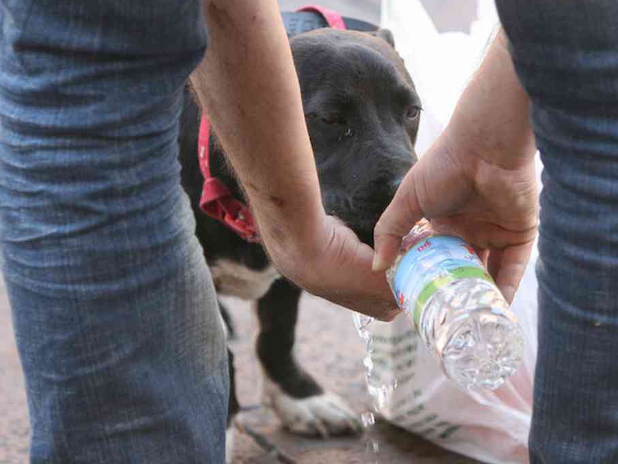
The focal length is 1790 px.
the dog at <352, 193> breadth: 0.22 m
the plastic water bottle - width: 0.08 m
